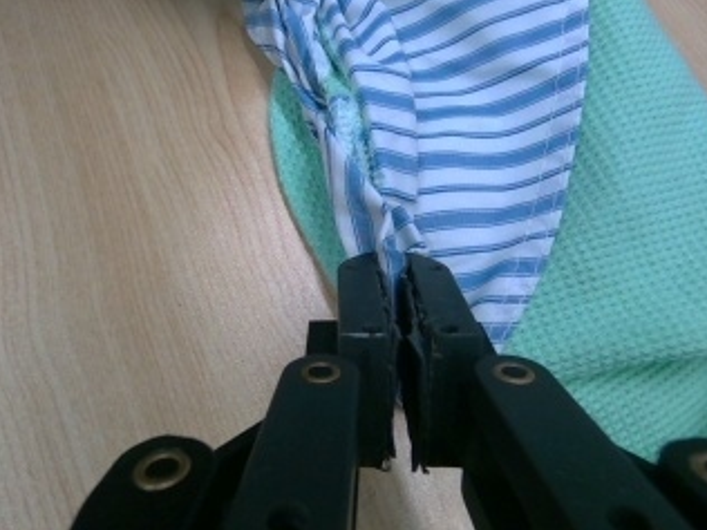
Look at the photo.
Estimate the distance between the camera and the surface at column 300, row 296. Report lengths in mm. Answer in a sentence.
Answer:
The distance from the camera to the surface at column 300, row 296 is 123 mm.
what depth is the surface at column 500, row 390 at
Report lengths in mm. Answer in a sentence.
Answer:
The depth of the surface at column 500, row 390 is 67 mm.
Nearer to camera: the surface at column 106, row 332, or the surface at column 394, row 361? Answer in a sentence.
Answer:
Looking at the surface at column 106, row 332 and the surface at column 394, row 361, what sits nearer the lens is the surface at column 394, row 361.
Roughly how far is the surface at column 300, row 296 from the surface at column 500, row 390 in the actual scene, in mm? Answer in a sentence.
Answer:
The direct distance between the surface at column 300, row 296 and the surface at column 500, row 390 works out to 66 mm.
